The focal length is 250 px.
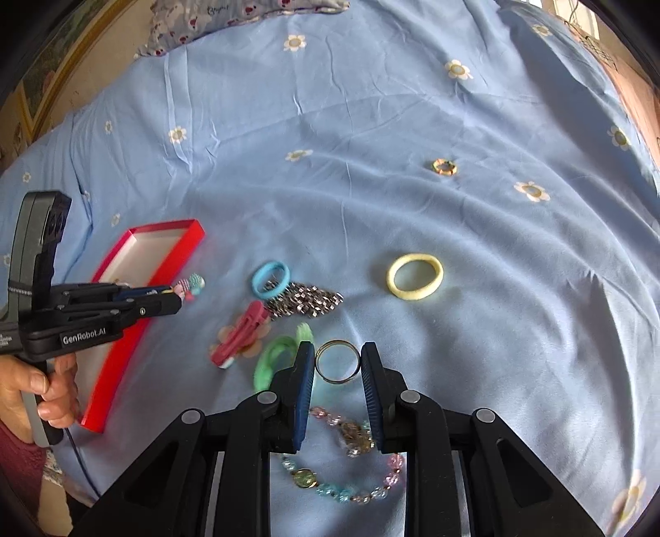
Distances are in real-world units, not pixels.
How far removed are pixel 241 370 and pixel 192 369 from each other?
47 mm

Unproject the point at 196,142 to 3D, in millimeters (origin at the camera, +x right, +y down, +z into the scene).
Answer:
(-300, -305, 429)

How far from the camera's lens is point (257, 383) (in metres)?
0.14

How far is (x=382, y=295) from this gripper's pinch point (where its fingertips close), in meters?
0.06

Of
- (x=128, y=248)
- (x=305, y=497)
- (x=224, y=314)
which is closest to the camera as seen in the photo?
(x=305, y=497)

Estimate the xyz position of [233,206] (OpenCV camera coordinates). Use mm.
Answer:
(-134, -102, 307)

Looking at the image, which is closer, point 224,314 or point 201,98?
point 224,314

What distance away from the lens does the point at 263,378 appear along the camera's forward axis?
14.3 centimetres

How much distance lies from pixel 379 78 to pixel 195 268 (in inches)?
16.89

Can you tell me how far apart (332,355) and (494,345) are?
0.324 feet

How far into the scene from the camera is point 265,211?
0.898ft

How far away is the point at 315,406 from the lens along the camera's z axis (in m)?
0.13

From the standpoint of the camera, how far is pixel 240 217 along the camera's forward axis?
0.957 feet

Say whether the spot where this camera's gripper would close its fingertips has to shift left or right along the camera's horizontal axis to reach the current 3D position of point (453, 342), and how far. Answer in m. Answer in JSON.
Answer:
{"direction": "right", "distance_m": 0.068}

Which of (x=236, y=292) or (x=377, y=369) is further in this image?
(x=236, y=292)

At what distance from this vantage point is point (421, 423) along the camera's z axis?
6.4 centimetres

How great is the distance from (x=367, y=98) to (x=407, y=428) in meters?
0.46

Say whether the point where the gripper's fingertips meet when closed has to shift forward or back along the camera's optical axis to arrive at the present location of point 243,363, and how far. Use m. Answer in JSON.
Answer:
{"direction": "forward", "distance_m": 0.034}

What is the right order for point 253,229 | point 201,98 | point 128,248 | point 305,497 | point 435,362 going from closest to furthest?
point 305,497
point 435,362
point 253,229
point 128,248
point 201,98

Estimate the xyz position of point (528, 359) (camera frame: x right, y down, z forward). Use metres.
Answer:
(0.111, 0.043, 0.110)

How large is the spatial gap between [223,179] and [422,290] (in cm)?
38.8

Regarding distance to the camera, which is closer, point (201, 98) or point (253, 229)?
point (253, 229)

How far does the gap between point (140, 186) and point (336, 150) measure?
1.729 feet

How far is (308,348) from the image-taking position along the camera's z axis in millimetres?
115

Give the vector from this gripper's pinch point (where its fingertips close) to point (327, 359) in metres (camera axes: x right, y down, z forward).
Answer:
(-0.006, 0.010, 0.022)

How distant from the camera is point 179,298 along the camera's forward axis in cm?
18.7

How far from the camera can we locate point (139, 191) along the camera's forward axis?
1.580 feet
